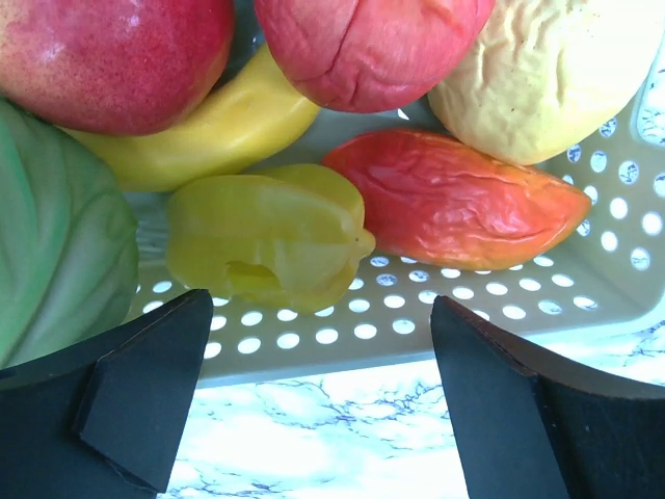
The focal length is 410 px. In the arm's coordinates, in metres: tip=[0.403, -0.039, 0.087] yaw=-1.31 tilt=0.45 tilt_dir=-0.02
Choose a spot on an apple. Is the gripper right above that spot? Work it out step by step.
Apple: at (358, 56)
Spot straight below the gripper: (317, 300)
Error right in the image ≈ 0.012 m
Error up in the image ≈ 0.082 m
Image right, in the arm's axes = (cos(yaw), sin(yaw)) = (cos(-1.31), sin(-1.31)) = (0.258, -0.966)
Image up, in the arm's axes = (-sin(yaw), cos(yaw)) = (0.966, 0.258)
Move = error right × image right + error up × image up = 0.012 × (0.258, -0.966) + 0.082 × (0.966, 0.258) = (0.082, 0.010) m
New position = tip + move = (0.403, -0.039) + (0.082, 0.010) = (0.485, -0.029) m
Distance to move = √(0.082² + 0.010²) = 0.083 m
Lined up (within 0.02 m)? 0.083 ≥ 0.02, so no
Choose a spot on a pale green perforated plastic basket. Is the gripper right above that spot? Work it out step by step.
Pale green perforated plastic basket: at (599, 285)
Spot straight below the gripper: (317, 300)
Error right in the image ≈ 0.117 m
Error up in the image ≈ -0.003 m
Image right, in the arm's axes = (cos(yaw), sin(yaw)) = (cos(-1.31), sin(-1.31)) = (0.258, -0.966)
Image up, in the arm's axes = (-sin(yaw), cos(yaw)) = (0.966, 0.258)
Move = error right × image right + error up × image up = 0.117 × (0.258, -0.966) + (-0.003) × (0.966, 0.258) = (0.027, -0.114) m
New position = tip + move = (0.403, -0.039) + (0.027, -0.114) = (0.430, -0.153) m
Distance to move = √(0.027² + (-0.114)²) = 0.117 m
Lined up (within 0.02 m)? 0.117 ≥ 0.02, so no
